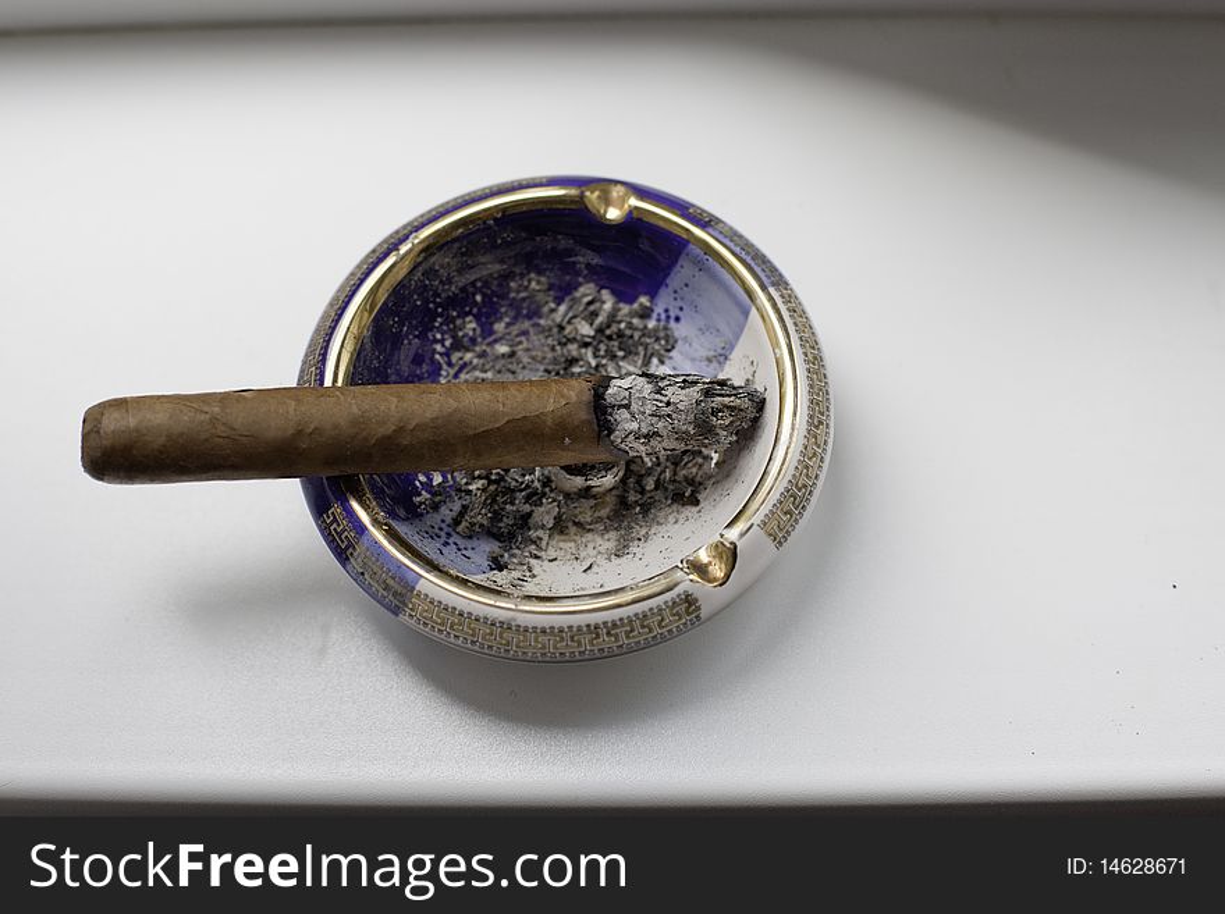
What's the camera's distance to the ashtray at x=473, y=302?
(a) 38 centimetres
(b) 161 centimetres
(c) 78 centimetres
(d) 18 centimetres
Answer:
a
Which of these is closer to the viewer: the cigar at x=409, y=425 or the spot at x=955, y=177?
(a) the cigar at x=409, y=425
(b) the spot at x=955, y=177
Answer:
a
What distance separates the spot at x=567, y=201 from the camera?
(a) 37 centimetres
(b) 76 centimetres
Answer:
a
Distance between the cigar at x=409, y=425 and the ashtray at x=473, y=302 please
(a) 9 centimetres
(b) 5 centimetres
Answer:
b
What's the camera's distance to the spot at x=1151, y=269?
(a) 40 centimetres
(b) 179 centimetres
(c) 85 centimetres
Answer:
a
